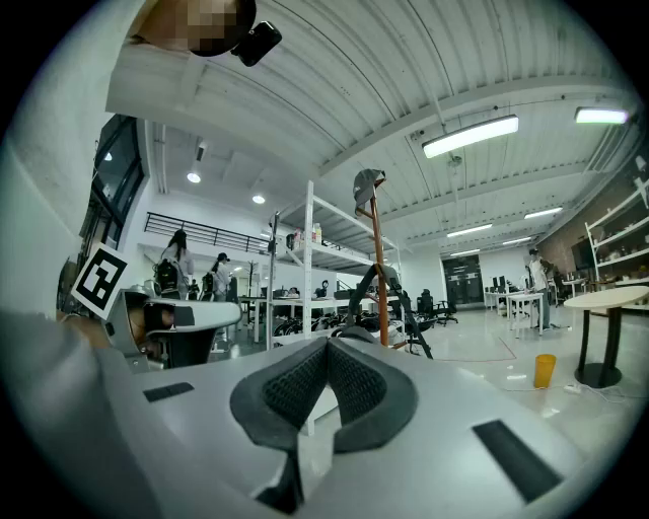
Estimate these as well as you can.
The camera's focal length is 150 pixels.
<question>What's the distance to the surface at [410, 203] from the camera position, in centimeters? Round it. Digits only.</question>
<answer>291</answer>
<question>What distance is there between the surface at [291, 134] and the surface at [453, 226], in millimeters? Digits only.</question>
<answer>4725</answer>
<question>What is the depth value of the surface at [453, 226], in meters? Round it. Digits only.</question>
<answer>3.68</answer>
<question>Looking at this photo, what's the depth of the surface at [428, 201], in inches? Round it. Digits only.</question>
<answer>108</answer>
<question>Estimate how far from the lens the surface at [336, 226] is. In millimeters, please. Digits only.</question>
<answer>1746</answer>
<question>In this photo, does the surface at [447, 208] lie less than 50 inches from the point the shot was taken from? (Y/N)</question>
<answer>N</answer>
